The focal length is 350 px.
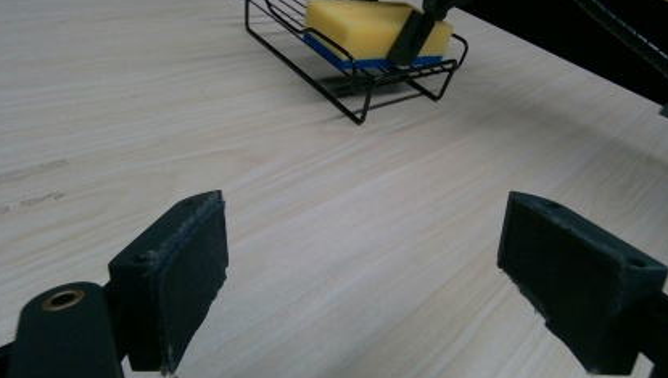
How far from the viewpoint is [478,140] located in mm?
312

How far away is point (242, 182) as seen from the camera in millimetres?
221

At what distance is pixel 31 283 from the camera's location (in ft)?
0.501

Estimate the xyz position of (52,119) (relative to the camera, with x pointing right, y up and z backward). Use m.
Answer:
(-0.186, 0.046, -0.226)

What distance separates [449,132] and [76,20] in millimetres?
363

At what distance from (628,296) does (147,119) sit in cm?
26.9

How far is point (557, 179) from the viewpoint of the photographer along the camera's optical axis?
0.293 m

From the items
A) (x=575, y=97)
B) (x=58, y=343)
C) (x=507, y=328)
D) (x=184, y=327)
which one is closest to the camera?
(x=58, y=343)

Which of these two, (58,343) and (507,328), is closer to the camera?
(58,343)

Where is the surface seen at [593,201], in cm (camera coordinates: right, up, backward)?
(20.9, -1.0, -28.0)

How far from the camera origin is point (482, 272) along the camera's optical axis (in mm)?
207

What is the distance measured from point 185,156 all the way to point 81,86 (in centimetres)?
11.2

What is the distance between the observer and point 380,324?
0.565ft

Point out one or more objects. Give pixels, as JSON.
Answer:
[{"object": "rack", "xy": [346, 98]}]

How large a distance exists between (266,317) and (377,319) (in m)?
0.055

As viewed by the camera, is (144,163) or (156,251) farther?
(144,163)

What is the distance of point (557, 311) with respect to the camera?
7.8 cm

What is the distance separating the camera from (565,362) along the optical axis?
0.176 metres
